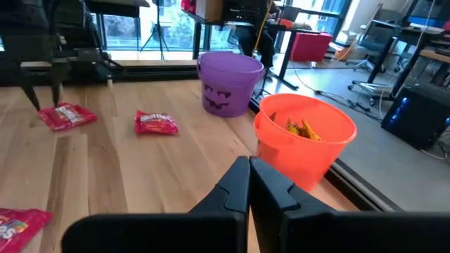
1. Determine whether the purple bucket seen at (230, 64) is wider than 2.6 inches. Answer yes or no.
yes
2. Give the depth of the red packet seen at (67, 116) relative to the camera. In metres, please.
0.42 metres or so.
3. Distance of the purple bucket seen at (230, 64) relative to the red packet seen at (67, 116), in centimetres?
It comes to 36 centimetres.
